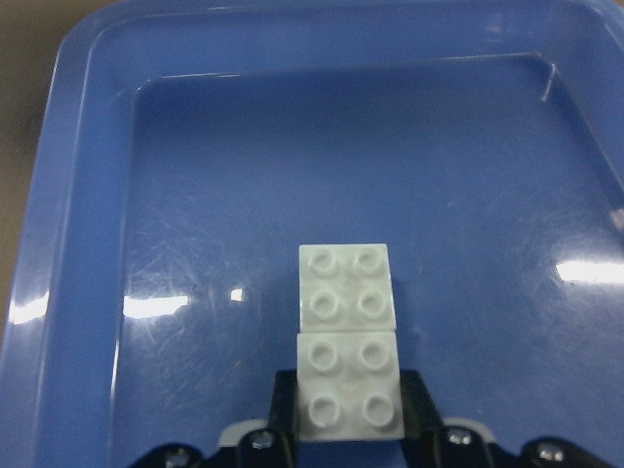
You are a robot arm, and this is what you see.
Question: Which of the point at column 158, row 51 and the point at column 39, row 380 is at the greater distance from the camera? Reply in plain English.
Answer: The point at column 158, row 51, it's more distant.

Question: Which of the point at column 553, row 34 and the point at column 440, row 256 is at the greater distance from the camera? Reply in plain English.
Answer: The point at column 553, row 34, it's more distant.

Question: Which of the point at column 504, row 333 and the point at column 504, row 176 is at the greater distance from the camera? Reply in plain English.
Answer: The point at column 504, row 176, it's more distant.

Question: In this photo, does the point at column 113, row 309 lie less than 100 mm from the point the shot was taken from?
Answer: no

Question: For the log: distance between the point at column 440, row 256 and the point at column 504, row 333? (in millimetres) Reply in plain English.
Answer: Roughly 38 mm.

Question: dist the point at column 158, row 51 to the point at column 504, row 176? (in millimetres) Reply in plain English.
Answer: About 174 mm.

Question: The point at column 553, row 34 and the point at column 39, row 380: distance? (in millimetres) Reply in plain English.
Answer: Just about 272 mm.

